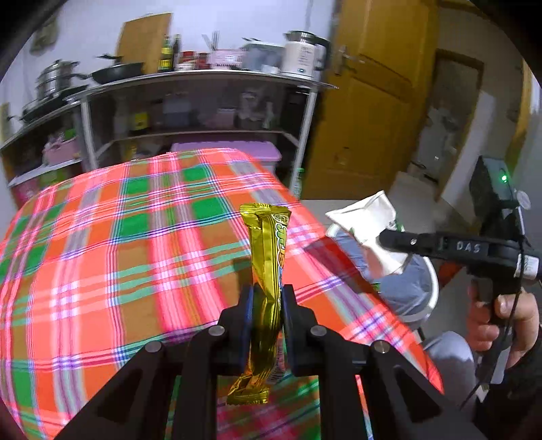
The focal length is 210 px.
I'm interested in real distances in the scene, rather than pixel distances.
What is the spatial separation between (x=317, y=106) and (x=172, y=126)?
79.6 cm

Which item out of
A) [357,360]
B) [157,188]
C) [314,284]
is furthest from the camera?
[157,188]

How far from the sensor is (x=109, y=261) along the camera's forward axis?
0.606 ft

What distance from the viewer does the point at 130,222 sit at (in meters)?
0.238

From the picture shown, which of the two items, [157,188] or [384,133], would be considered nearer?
[157,188]

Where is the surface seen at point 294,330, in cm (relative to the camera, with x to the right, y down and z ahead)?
(1.1, 3.9, 8.1)

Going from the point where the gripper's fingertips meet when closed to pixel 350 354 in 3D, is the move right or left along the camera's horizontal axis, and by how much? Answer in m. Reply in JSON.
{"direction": "right", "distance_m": 0.031}

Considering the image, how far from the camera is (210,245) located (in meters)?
0.232

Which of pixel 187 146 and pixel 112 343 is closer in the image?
pixel 112 343

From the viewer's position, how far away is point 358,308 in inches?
7.73

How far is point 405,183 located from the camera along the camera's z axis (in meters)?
2.001

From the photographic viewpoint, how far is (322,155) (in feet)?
3.638

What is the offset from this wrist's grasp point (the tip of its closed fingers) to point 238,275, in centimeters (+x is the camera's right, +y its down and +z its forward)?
(-3.0, 0.5, 7.7)

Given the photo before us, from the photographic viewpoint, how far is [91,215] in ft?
0.759

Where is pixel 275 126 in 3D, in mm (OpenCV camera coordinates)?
(40, -661, 1124)

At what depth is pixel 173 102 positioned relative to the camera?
84.6 centimetres

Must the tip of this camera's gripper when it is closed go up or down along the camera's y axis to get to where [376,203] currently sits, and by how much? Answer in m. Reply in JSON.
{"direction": "up", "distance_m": 0.070}

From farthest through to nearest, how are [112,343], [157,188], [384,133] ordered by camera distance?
[384,133] > [157,188] > [112,343]

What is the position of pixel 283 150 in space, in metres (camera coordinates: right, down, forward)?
(0.088, -0.526, 1.192)

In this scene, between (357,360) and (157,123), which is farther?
(157,123)

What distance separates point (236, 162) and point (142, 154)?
0.974 meters

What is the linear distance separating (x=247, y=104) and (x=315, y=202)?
0.742 m

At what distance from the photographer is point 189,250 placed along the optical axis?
22.0 centimetres

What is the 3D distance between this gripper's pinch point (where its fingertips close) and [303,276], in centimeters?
9.6

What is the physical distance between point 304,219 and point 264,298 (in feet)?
0.658

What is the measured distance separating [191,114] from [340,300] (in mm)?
1144

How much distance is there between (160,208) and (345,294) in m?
0.267
